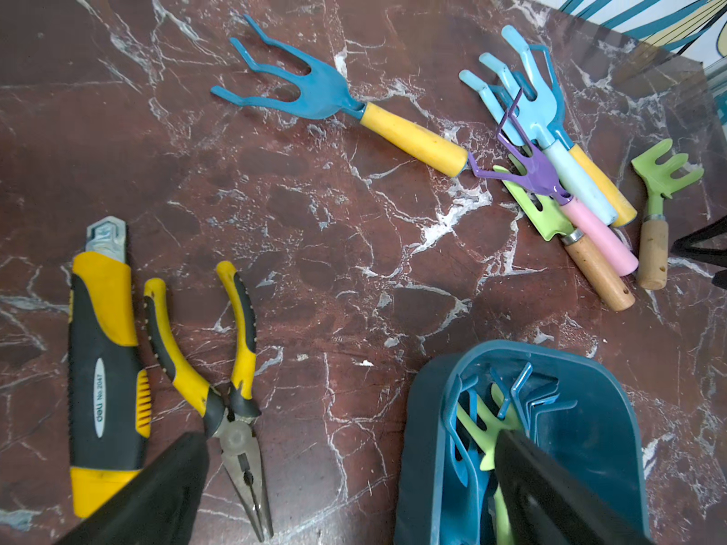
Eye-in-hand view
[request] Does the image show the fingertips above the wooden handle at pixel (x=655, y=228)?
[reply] No.
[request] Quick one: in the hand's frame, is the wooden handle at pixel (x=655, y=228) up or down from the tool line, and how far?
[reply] The gripper should go 1.2 inches down.
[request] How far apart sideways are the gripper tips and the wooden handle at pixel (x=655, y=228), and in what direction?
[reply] About 13.9 inches right, I think.
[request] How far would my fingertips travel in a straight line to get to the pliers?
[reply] Roughly 4.9 inches.
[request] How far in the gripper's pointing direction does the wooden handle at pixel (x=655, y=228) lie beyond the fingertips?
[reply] That'd be 10.8 inches.
